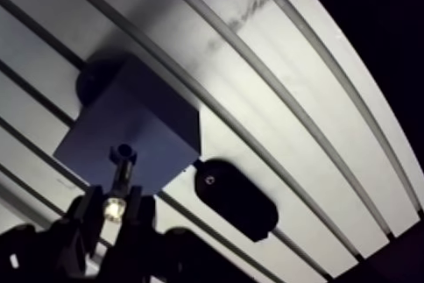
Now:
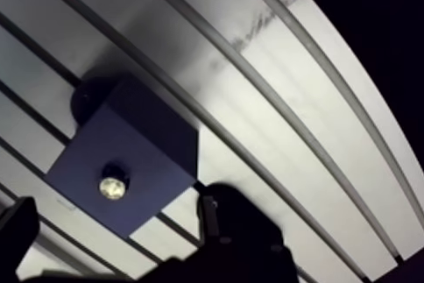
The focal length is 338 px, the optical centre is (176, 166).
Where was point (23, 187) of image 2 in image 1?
[23, 167]
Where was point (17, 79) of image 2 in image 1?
[19, 60]
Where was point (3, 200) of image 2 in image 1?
[1, 180]
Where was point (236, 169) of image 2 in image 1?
[231, 144]
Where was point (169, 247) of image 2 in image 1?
[167, 224]
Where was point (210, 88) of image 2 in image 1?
[208, 67]
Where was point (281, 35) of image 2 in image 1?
[275, 16]
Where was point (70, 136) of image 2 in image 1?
[74, 117]
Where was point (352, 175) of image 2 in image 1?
[344, 151]
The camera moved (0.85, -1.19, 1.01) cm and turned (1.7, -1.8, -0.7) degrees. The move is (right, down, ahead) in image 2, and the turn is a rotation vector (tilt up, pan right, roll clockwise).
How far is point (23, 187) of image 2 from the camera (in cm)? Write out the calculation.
Match in image 1: (23, 167)
Lens distortion: too large to triangulate
Depth by eye ≈ 31.2 cm
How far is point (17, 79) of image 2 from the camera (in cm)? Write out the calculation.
Match in image 1: (19, 60)
Lens distortion: too large to triangulate
Depth by eye ≈ 25.3 cm
